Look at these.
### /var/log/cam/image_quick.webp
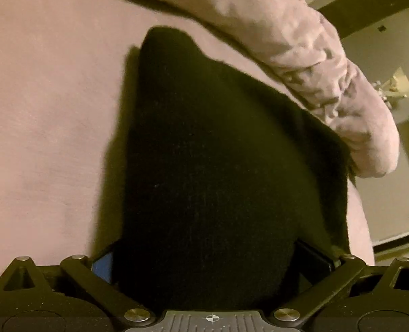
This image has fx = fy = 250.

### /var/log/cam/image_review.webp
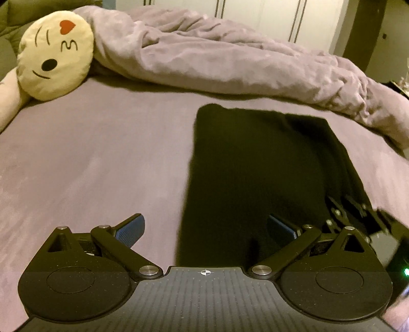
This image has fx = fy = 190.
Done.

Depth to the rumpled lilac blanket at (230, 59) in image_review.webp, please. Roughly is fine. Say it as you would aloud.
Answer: forty-two centimetres
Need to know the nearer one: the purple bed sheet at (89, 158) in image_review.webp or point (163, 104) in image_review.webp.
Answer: the purple bed sheet at (89, 158) in image_review.webp
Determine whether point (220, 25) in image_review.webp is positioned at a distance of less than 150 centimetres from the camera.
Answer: yep
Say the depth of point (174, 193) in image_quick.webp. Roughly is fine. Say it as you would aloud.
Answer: twelve centimetres
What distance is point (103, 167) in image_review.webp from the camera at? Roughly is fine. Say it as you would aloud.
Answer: twenty-six centimetres
